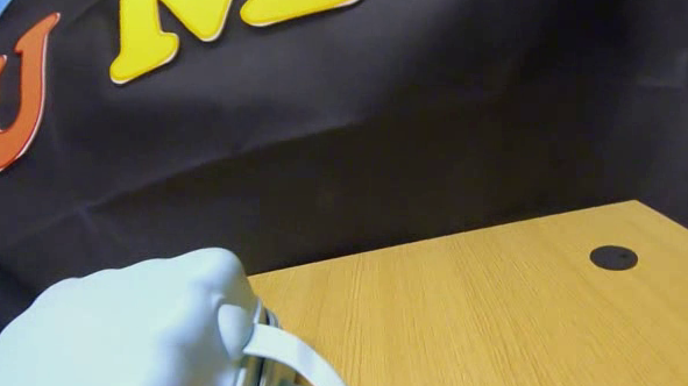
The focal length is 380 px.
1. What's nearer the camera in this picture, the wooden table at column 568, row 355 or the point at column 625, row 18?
the wooden table at column 568, row 355
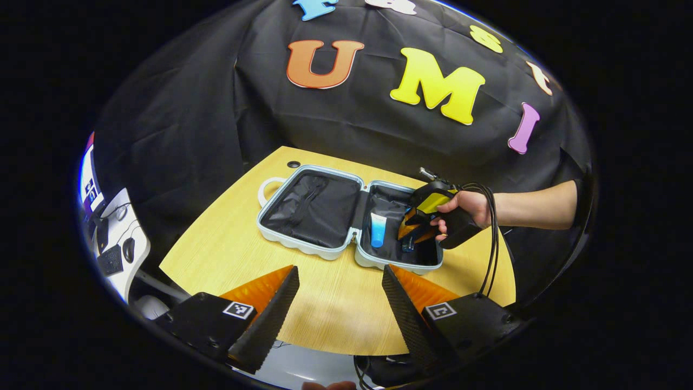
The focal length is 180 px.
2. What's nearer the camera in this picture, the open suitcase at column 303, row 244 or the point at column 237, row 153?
the open suitcase at column 303, row 244
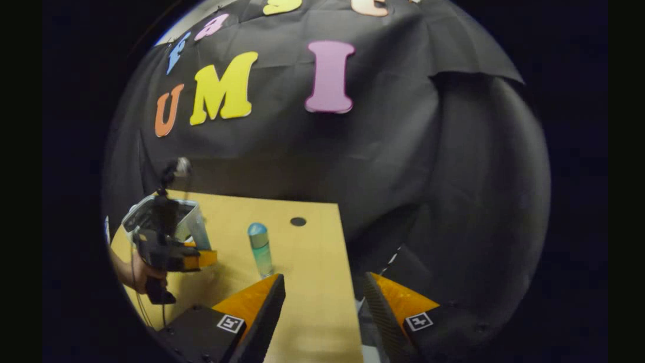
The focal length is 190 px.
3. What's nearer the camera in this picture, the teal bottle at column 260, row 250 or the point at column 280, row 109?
the teal bottle at column 260, row 250
